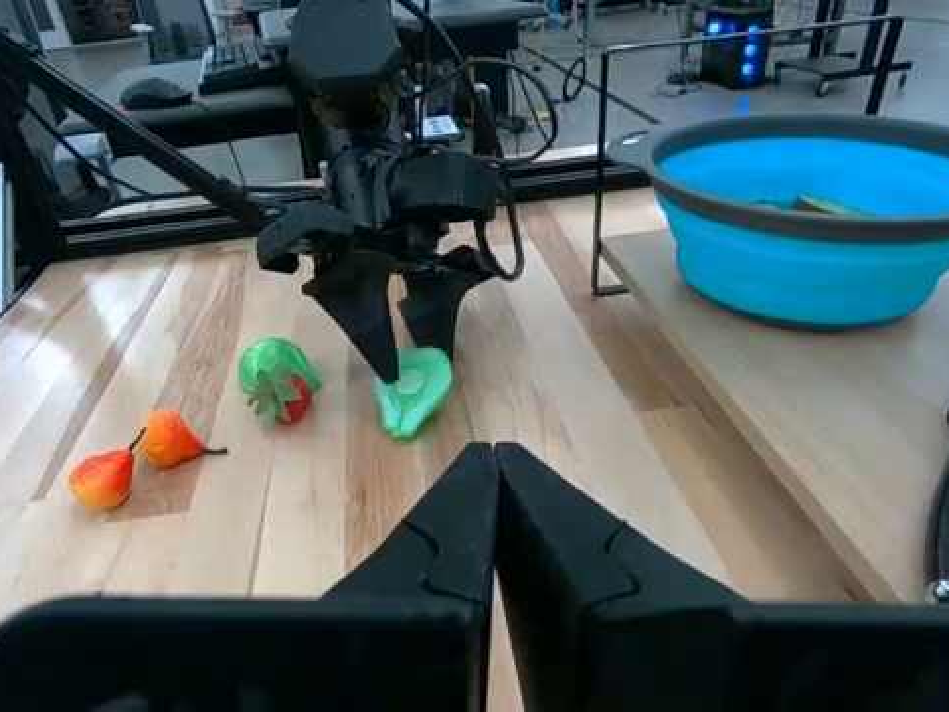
(1) Would a gripper nudging the strawberry near (281, 398) straight to the image's closest side edge push it right or left?
(1) right
(2) left
Solution: 2
(2) If the wrist turned the camera away from the strawberry near (281, 398), would it be turning left or right?
(1) left
(2) right
Solution: 2
(3) If this photo were flipped top-to-bottom, on which side would the blue bowl near (932, 184) appear, right or left?
(1) left
(2) right
Solution: 2
